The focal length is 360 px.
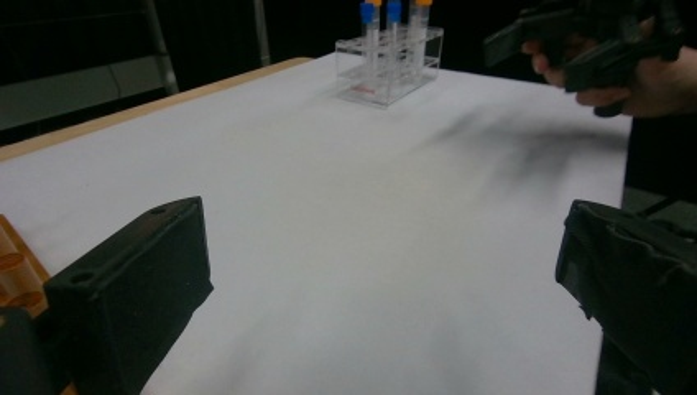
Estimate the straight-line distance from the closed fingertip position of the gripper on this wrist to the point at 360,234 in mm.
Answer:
144

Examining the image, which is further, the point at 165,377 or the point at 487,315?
the point at 487,315

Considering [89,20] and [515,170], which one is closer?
[515,170]

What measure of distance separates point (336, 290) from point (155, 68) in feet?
6.138

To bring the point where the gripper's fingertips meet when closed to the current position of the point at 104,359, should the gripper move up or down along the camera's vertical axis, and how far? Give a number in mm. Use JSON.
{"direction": "down", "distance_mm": 18}

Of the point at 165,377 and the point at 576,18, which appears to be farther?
the point at 576,18

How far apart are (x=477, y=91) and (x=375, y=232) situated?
1.161ft

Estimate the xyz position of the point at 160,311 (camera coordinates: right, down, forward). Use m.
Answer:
(-0.037, 0.022, 0.069)

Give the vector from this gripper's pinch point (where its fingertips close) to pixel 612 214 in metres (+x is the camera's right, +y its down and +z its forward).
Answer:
(0.048, -0.004, -0.036)

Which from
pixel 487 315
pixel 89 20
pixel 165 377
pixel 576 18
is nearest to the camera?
pixel 165 377

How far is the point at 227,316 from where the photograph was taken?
19.8cm

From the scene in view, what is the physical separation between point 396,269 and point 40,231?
26.2 centimetres

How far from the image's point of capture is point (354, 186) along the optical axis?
0.309 metres

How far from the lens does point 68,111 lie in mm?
1498

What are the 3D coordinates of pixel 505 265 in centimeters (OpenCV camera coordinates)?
(10.1, 4.4, 22.9)

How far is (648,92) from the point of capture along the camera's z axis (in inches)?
13.84

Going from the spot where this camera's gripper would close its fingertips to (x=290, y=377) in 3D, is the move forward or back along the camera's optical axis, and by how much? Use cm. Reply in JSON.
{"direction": "forward", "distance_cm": 5.6}

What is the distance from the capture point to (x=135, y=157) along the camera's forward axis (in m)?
0.356

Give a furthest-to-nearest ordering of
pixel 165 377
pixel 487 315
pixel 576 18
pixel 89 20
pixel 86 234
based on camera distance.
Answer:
pixel 89 20
pixel 576 18
pixel 86 234
pixel 487 315
pixel 165 377

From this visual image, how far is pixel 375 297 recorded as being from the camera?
0.210m

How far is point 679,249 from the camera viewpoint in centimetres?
6.4

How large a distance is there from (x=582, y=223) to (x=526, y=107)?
1.428ft

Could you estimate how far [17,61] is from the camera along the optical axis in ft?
4.369

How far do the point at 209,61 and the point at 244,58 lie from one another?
9.96 inches

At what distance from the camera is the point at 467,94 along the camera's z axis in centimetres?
50.1

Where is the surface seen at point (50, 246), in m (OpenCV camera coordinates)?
(-0.209, 0.033, 0.248)

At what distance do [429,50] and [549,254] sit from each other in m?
0.413
